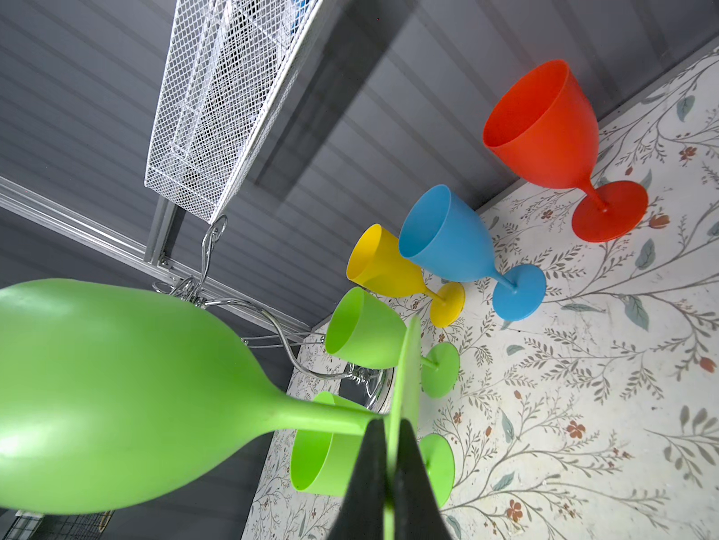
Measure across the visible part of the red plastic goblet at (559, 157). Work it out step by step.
True size ≈ 18.4 cm
Edge pixels: (514, 85), (610, 239)
Size in the image = sqrt((610 - 514)^2 + (239 - 85)^2) = 181 px
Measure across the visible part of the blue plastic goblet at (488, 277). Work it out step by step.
True size ≈ 18.6 cm
Edge pixels: (411, 209), (530, 314)
Size in the image = sqrt((530 - 411)^2 + (314 - 209)^2) = 159 px
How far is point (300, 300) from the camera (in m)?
0.899
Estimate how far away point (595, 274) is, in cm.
32.0
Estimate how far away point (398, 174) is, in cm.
54.6
